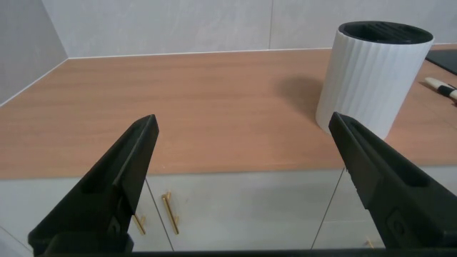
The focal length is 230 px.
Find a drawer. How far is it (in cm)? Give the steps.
Position in the image: (254, 210)
Edges: (160, 214), (326, 209)
Apparent span = √((326 − 160)² + (214 − 209)²) = 166 px
Real span ≈ 39.1 cm
Depth = focal length × real span ÷ apparent span = 230 × 39.1 ÷ 166 = 54.2 cm
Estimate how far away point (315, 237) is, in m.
0.653
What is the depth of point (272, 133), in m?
0.498
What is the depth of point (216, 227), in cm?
58.4
